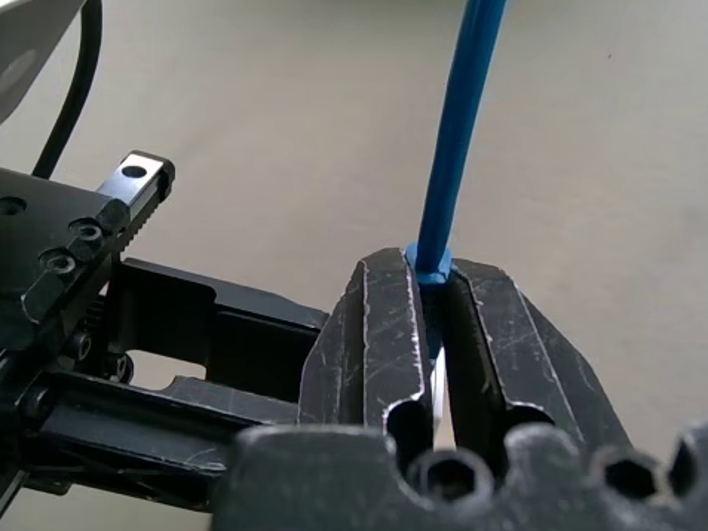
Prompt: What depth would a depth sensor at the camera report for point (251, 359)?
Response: 13.1 cm

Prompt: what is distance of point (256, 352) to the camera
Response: 13.0 cm

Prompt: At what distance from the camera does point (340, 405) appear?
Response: 6.3 cm

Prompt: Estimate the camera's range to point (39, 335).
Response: 9.8 cm

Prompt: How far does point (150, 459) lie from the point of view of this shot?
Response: 9.4 cm

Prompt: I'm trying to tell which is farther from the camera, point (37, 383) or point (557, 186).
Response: Point (557, 186)

